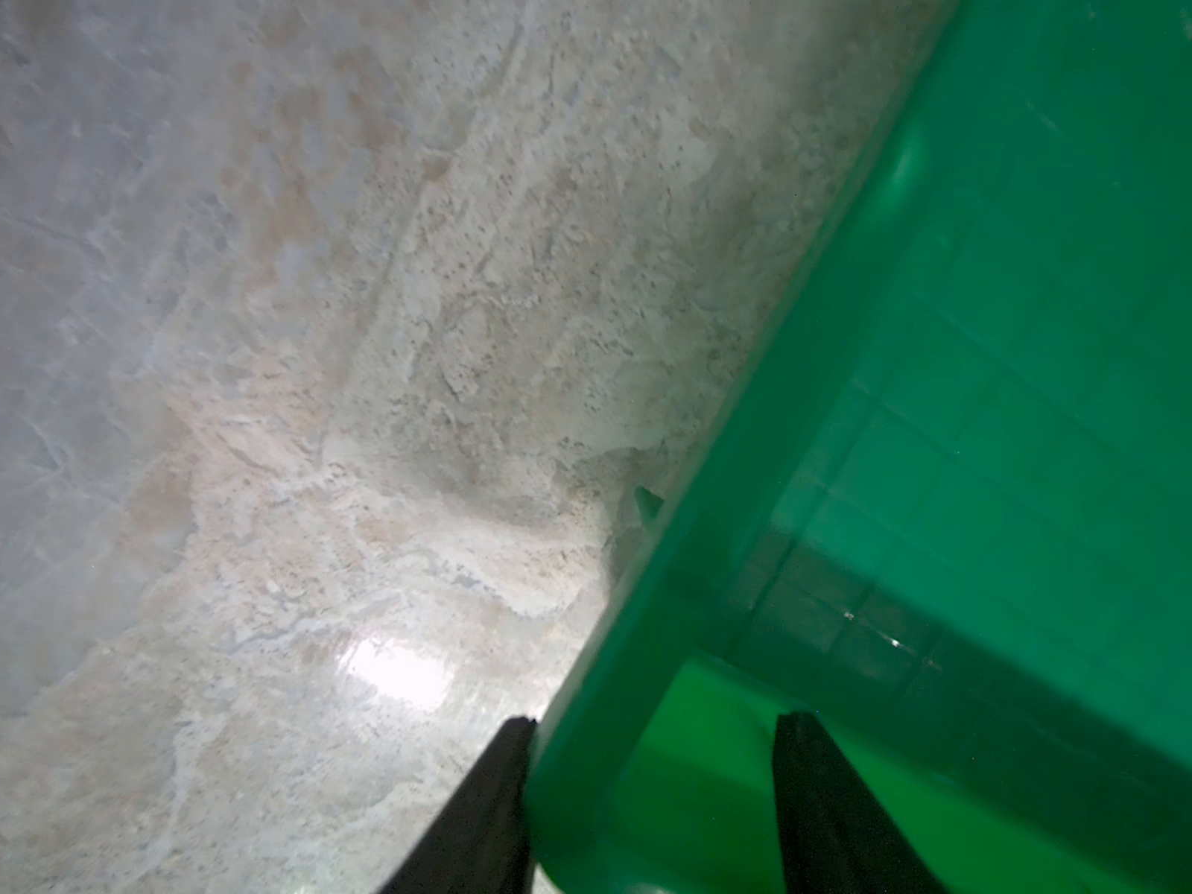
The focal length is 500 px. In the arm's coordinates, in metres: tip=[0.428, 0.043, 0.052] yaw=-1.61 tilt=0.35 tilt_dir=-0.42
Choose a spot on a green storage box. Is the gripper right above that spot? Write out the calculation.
Green storage box: pixel (1018, 535)
Spot straight below the gripper: (641, 630)
Gap right in the image: about 0.107 m
Gap up in the image: about 0.021 m
Image right, in the arm's axes = (cos(yaw), sin(yaw)) = (cos(-1.61), sin(-1.61)) = (-0.039, -0.999)
Image up, in the arm's axes = (-sin(yaw), cos(yaw)) = (0.999, -0.039)
Move = gap right * image right + gap up * image up = 0.107 * (-0.039, -0.999) + 0.021 * (0.999, -0.039) = (0.017, -0.108) m
Goal = tip + move = (0.428, 0.043) + (0.017, -0.108) = (0.445, -0.065) m
Length of the move = sqrt(0.017^2 + (-0.108)^2) = 0.109 m
Lined up (within 0.02 m)? 0.109 >= 0.02, so no
